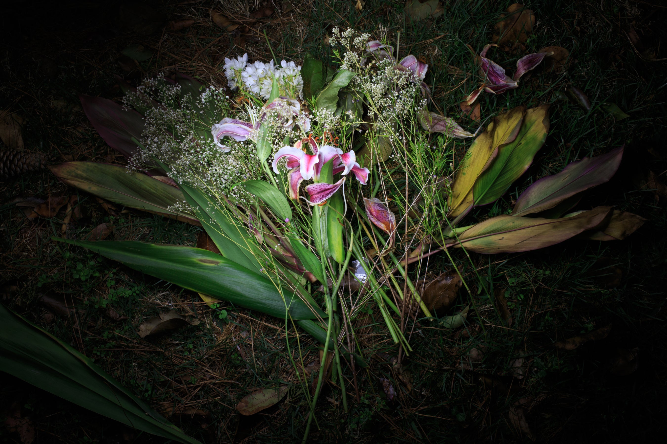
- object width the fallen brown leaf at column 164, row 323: 28 mm
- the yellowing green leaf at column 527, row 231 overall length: 205 mm
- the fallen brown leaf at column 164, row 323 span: 85 mm
